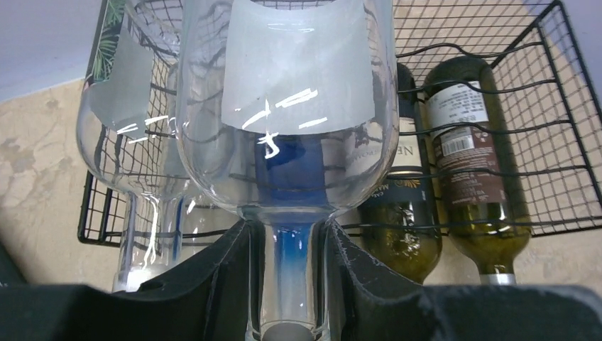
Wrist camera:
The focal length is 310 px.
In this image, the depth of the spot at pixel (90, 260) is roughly 31.4 centimeters.
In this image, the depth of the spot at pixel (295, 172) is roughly 11.2 centimeters.
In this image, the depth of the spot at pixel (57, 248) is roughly 31.5 centimeters.
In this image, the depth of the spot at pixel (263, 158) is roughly 11.0 centimeters.
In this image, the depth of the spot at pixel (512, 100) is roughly 39.9 centimeters.
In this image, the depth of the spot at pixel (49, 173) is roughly 33.8 centimeters.
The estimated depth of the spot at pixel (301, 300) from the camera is 10.7 centimeters.
